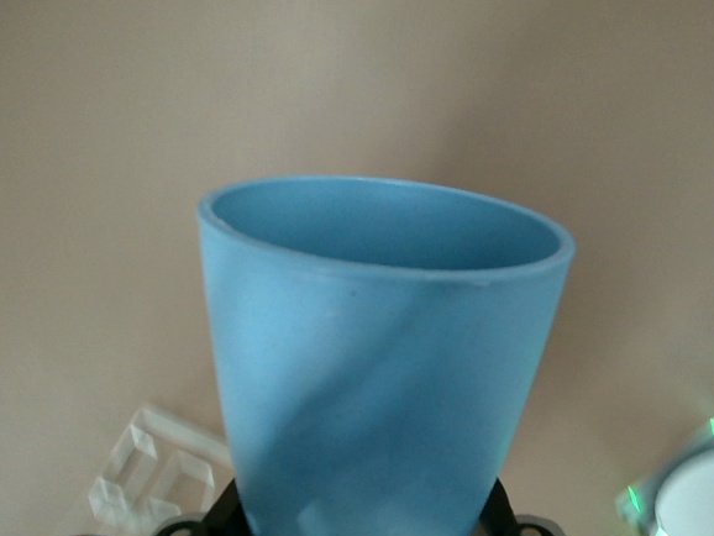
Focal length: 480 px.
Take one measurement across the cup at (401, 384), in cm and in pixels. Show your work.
Real size ≈ 6.4 cm
Opposite edges: (219, 384), (530, 384)
Apparent size = 530 - 219 = 311 px
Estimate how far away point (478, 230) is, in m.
0.135
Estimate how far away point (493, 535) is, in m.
0.119
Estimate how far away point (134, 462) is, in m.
0.504
